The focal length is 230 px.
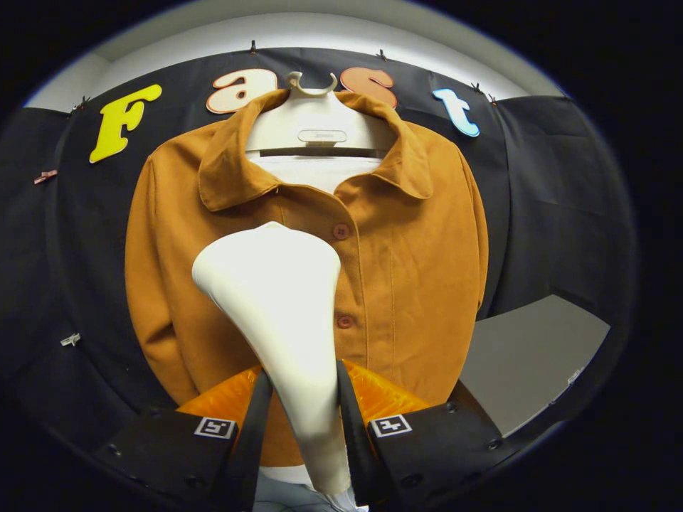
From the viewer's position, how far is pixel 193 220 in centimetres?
15.6

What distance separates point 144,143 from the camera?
0.407 metres

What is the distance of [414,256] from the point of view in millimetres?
194

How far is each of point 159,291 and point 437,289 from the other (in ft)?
0.838

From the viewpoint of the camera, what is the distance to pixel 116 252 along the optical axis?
0.456 metres

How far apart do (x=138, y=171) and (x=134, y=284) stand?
566mm

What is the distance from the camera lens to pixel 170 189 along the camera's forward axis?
5.87 inches

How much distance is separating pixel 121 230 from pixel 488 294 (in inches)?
57.01

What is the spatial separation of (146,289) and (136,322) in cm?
4.3

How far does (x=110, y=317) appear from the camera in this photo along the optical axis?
47.4cm

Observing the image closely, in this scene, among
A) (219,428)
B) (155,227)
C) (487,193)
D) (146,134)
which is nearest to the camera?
(219,428)

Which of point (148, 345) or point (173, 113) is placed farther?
point (173, 113)

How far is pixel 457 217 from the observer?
20.8cm

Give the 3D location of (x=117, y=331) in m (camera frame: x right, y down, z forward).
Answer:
(-0.777, 0.307, 0.489)

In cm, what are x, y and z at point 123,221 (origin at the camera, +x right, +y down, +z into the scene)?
(-62.2, -12.9, 44.7)

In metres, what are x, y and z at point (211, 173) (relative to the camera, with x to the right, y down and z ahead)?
(-0.094, -0.073, 0.145)

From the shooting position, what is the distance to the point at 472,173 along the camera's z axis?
0.751 meters

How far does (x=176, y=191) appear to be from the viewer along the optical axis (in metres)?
0.152

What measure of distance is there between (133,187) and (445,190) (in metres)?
0.741

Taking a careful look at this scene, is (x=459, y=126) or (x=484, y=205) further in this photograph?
(x=484, y=205)

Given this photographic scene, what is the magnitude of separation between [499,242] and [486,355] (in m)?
0.813

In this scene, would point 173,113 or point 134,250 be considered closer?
point 134,250

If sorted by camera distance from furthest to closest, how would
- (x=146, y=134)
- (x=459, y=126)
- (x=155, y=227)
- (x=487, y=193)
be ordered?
(x=487, y=193) > (x=459, y=126) > (x=146, y=134) > (x=155, y=227)
